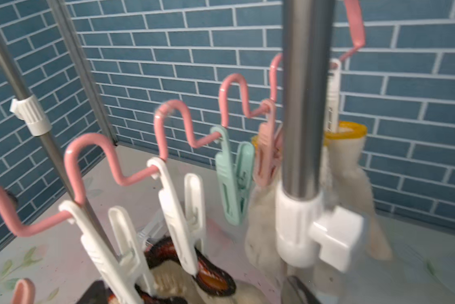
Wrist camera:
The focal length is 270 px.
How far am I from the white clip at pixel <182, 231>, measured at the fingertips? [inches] It measures 3.0 inches.
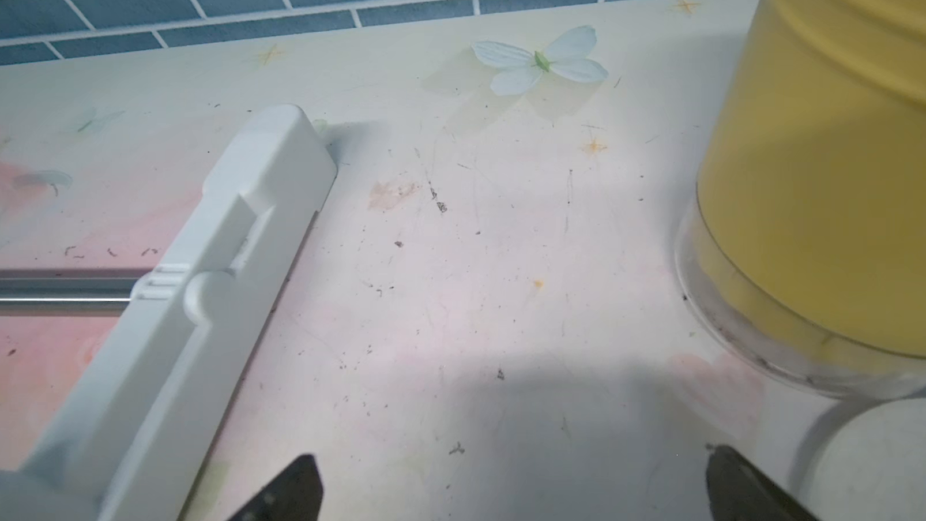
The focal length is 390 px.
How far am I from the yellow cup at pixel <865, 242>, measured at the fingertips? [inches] It measures 4.0 inches.
